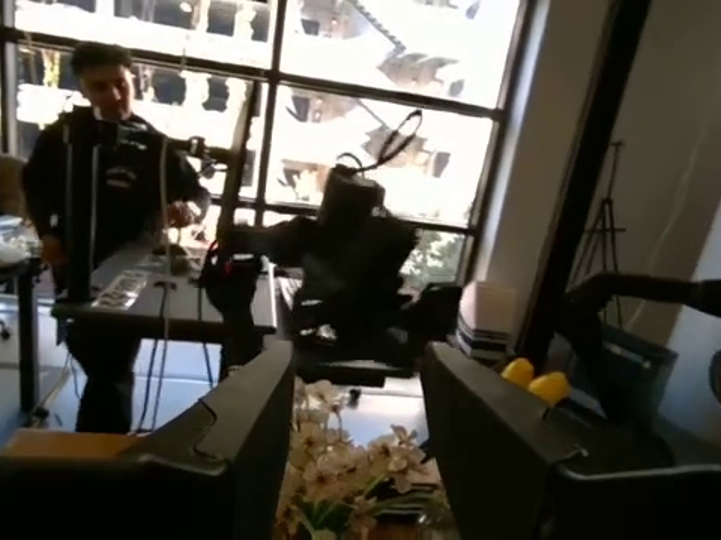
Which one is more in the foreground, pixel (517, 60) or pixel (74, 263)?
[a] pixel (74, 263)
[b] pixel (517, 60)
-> [a] pixel (74, 263)
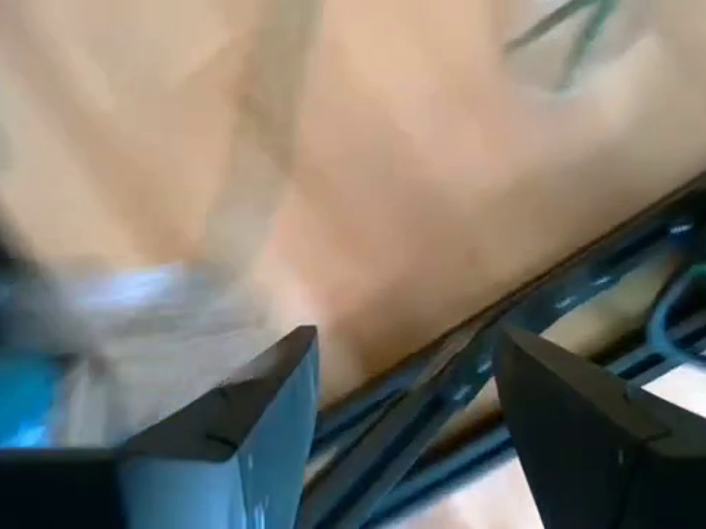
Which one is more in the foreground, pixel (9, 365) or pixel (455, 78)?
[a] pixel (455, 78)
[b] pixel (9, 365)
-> [a] pixel (455, 78)
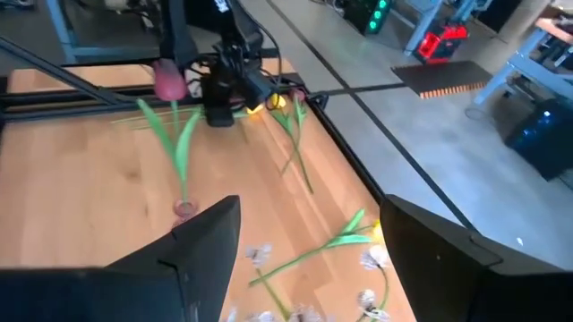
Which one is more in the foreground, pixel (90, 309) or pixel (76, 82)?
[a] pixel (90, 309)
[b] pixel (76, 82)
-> [a] pixel (90, 309)
